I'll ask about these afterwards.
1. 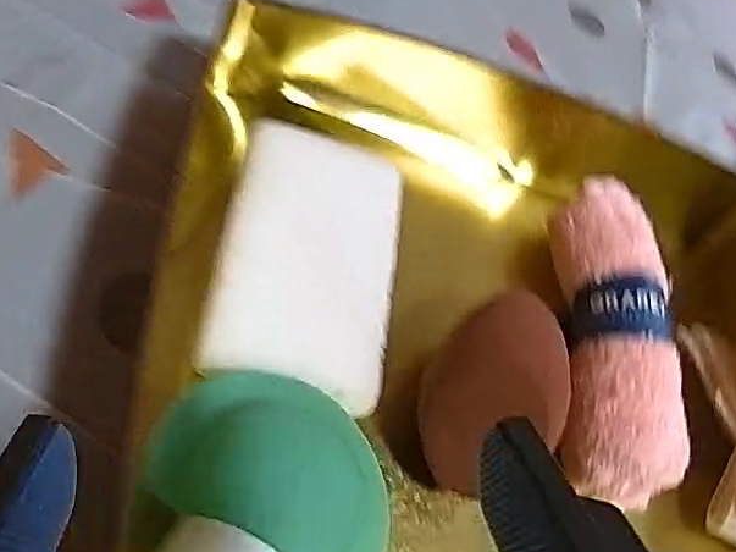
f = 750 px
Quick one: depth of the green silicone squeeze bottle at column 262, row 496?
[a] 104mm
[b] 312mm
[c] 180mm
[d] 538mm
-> c
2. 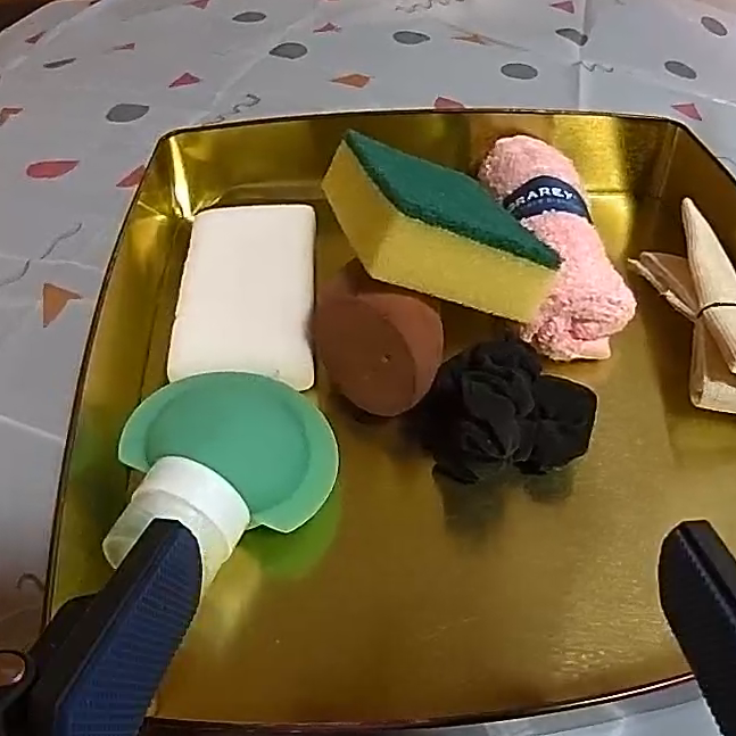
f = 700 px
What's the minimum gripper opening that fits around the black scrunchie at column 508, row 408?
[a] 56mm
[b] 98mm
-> a
